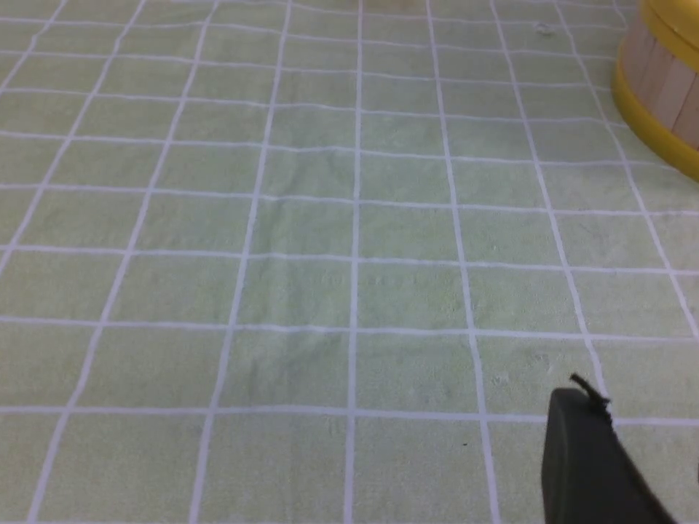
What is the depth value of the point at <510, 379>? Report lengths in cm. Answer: Close to 24.6cm.
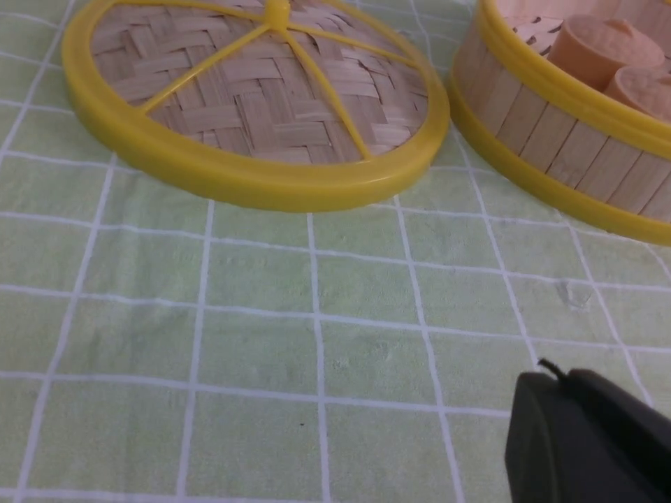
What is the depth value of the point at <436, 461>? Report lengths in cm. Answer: Close to 22.9cm.
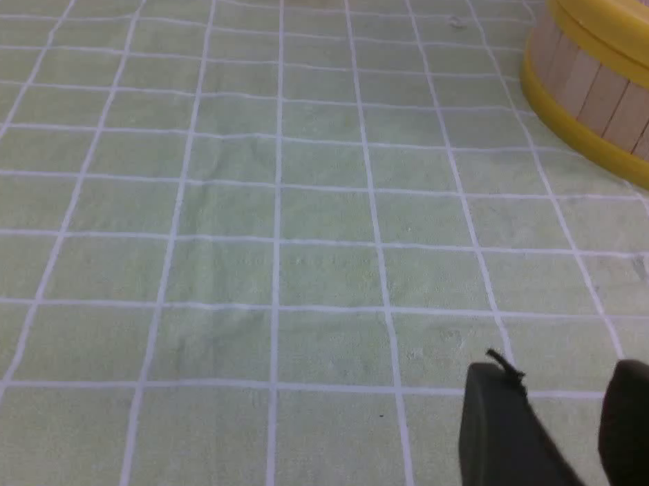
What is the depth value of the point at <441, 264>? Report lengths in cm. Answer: Close to 28.7cm.
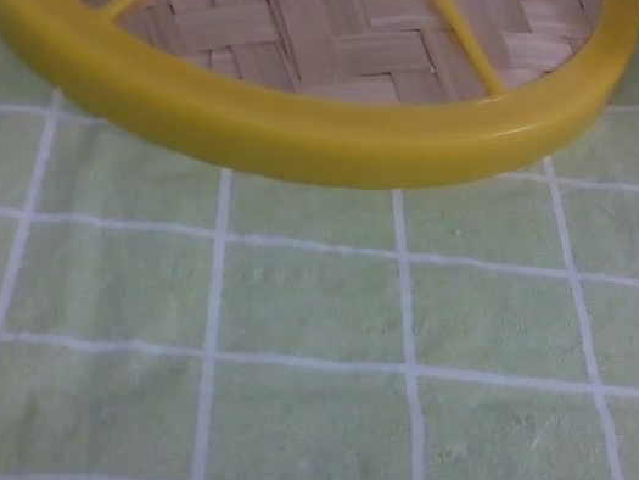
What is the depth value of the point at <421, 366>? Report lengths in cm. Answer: Close to 26.2cm.
